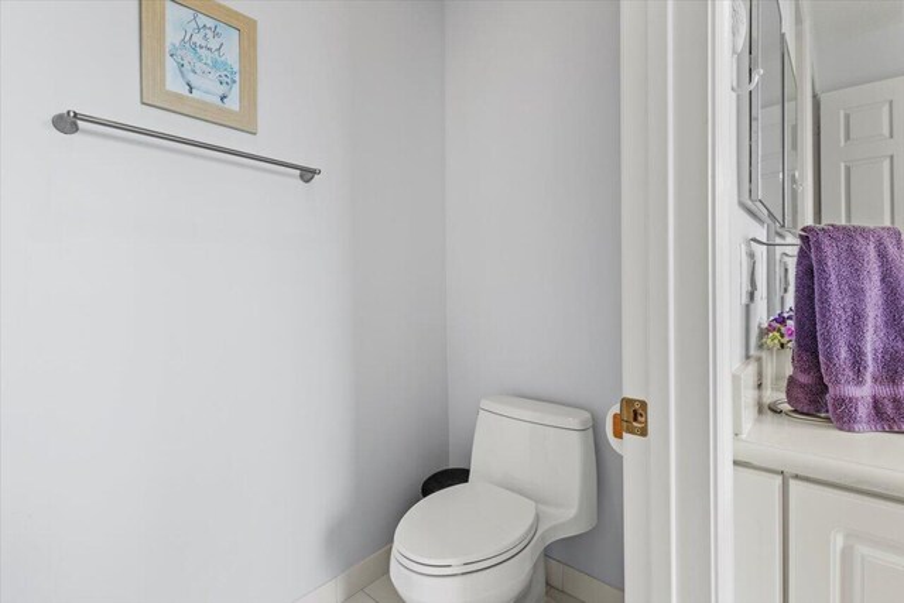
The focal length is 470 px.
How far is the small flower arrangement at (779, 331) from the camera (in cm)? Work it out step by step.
Opposite edges: (789, 307), (789, 348)
Real span: about 11.2 cm
Apparent span = 348 - 307 = 41 px
Depth = focal length * real span / apparent span = 470 * 11.2 / 41 = 128.4 cm
